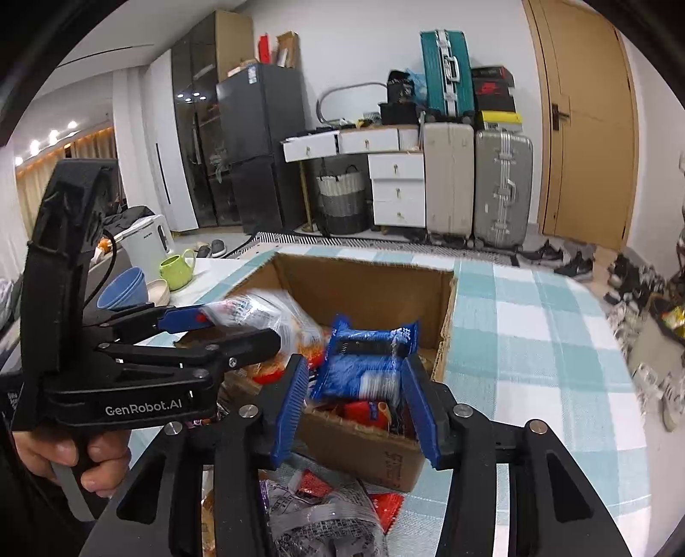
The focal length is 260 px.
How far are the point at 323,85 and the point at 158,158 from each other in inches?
91.69

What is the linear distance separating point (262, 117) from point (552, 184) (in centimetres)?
237.6

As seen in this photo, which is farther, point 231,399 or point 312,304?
point 312,304

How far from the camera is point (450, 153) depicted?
1.37 meters

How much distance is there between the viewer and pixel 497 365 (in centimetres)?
27.3

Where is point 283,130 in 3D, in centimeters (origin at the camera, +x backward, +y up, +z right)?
(-179.8, 136.9, -58.8)

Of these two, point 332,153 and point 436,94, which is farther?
point 332,153

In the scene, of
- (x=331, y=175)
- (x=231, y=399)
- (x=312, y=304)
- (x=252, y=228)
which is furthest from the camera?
(x=252, y=228)

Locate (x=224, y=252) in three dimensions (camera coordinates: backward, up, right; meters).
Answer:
(-2.061, 0.383, -1.121)

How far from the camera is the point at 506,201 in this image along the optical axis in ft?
4.52

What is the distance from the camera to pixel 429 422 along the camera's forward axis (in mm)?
74

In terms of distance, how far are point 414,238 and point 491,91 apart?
1.23 metres

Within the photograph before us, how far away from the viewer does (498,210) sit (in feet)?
4.71

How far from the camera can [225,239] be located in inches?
94.50

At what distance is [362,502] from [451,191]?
171.2 centimetres

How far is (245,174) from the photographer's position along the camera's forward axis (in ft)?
6.51

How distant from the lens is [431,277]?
0.783ft

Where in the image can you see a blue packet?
(368, 364)
